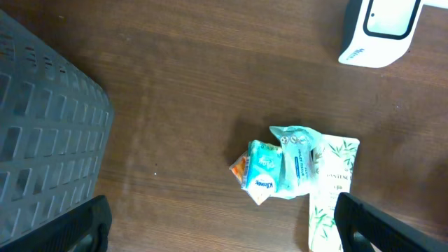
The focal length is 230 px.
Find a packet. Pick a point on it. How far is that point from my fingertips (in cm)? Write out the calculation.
Where the fingertips would meet: pixel (222, 206), depth ≈ 9.5 cm
Packet: pixel (264, 154), depth ≈ 34.3 cm
Ahead = object depth - fingertip depth = 34.3 - 9.5 = 24.8 cm
Right of the fingertips ≈ 6.2 cm
Down from the fingertips ≈ 0.8 cm
Total distance = sqrt(ahead^2 + right^2 + down^2) = sqrt(24.8^2 + 6.2^2 + 0.8^2) = 25.6 cm
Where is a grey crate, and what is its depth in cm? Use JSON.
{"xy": [57, 110], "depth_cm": 22.8}
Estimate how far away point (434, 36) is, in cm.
41.4
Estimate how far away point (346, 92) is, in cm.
40.2
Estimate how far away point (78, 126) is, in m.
0.276
